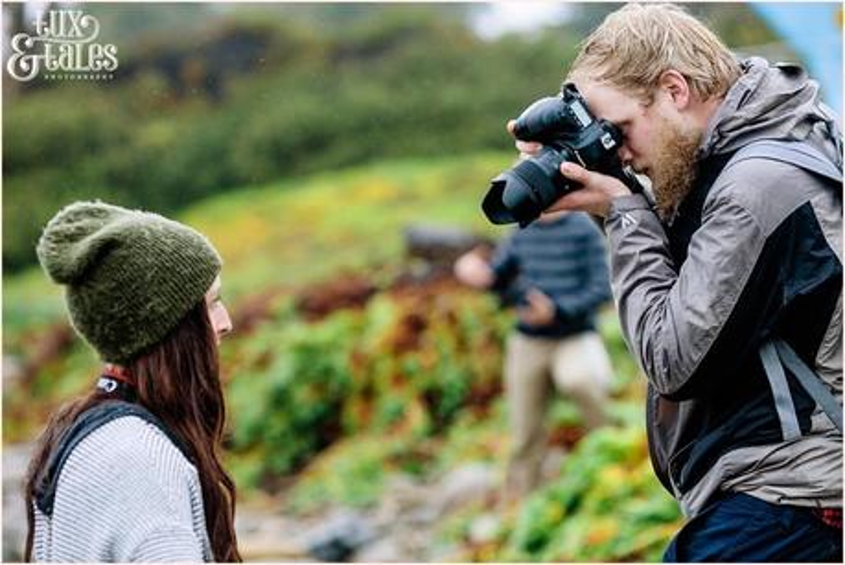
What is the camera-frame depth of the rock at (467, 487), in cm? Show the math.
Edge pixels: (437, 499), (498, 475)
Actual size across the line of sight ≈ 37.0 cm
Apparent size = √((498 − 437)² + (499 − 475)²) = 66 px
Focal length ≈ 2370 px
Depth = focal length × actual size ÷ apparent size = 2370 × 37.0 ÷ 66 = 1328.6 cm
